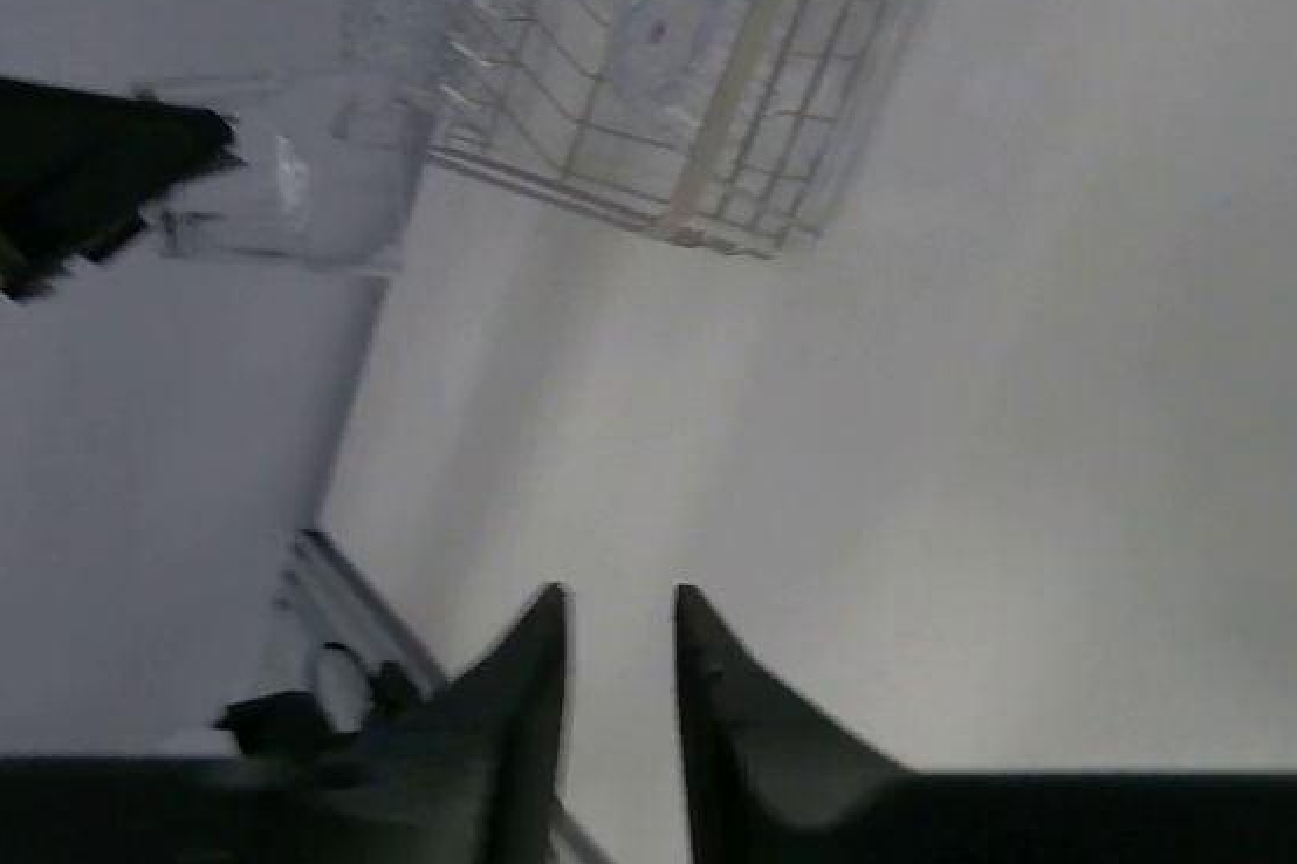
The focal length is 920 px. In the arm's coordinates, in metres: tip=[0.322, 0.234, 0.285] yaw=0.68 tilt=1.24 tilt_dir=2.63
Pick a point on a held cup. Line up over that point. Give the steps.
Held cup: at (293, 165)
Going straight down, the gripper lands at: (1171, 648)
Offset right in the image ≈ -0.190 m
Offset up in the image ≈ 0.167 m
Image right, in the arm's axes = (cos(yaw), sin(yaw)) = (cos(0.68), sin(0.68)) = (0.778, 0.629)
Image up, in the arm's axes = (-sin(yaw), cos(yaw)) = (-0.629, 0.778)
Move = offset right × image right + offset up × image up = -0.190 × (0.778, 0.629) + 0.167 × (-0.629, 0.778) = (-0.253, 0.010) m
Target = tip + move = (0.322, 0.234) + (-0.253, 0.010) = (0.069, 0.244) m
Distance to move = √((-0.253)² + 0.010²) = 0.253 m
Lined up before the move (within 0.02 m)? 0.253 ≥ 0.02, so no
